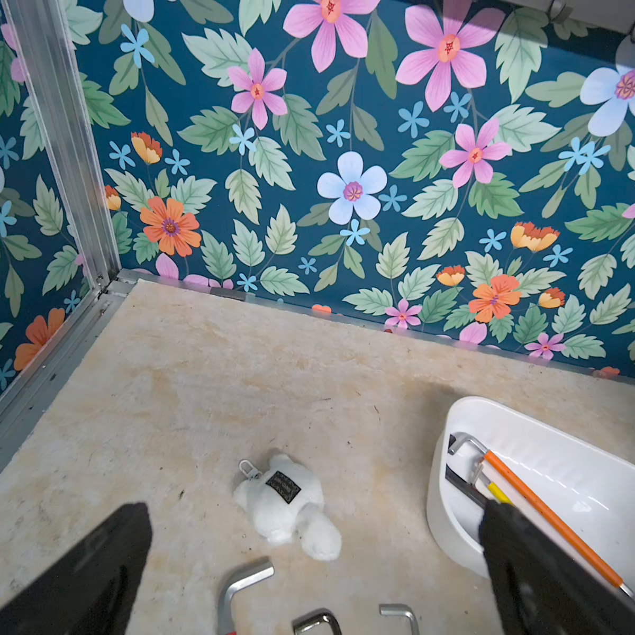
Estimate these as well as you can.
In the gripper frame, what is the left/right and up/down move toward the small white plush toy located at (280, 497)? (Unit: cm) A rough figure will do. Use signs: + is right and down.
-4, 19
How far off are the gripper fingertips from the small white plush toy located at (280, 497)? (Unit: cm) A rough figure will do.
25
